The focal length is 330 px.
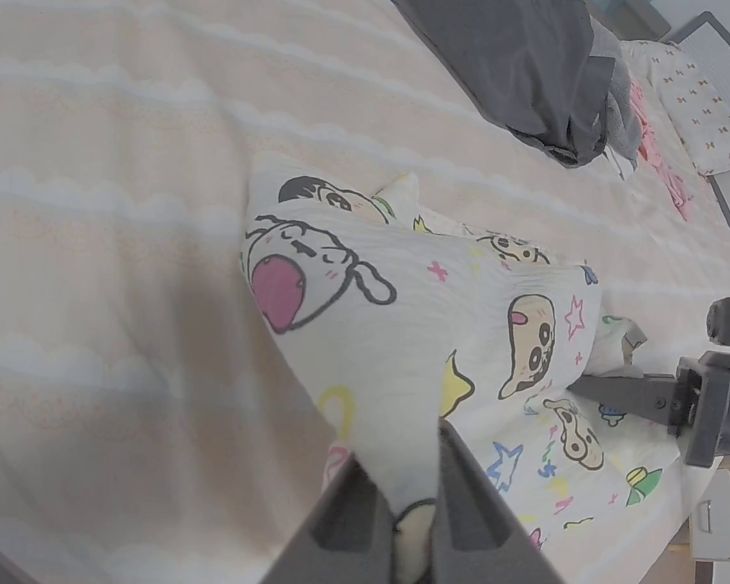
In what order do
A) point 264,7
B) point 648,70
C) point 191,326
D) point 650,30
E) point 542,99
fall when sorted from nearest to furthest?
point 191,326
point 264,7
point 542,99
point 648,70
point 650,30

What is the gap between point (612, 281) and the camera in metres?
0.28

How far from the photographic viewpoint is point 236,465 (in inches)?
5.09

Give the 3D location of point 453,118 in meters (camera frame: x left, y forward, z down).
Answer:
(-0.074, 0.256, -0.148)

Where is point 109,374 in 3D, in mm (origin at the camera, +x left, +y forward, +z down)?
(105, 121, 36)

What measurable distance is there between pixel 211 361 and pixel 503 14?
36.4 cm

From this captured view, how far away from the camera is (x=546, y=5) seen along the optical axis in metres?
0.23

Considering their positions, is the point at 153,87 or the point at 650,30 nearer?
the point at 153,87

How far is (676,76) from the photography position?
0.78 m

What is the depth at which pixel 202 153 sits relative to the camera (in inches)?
6.37

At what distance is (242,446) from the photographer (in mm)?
133

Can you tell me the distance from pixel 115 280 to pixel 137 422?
60mm

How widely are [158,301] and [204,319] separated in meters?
0.02

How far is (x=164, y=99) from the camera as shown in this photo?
6.30 inches

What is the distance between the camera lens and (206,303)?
5.68 inches

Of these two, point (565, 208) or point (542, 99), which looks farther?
point (565, 208)

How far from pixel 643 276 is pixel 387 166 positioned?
0.34 m

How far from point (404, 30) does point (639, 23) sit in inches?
68.50

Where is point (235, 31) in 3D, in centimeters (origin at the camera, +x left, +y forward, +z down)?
(10.1, 19.4, -18.4)

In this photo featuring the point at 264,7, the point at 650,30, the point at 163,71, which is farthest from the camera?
the point at 650,30

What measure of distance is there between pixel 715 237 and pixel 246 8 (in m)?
1.14

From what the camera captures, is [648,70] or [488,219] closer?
[488,219]

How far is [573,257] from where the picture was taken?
267 mm
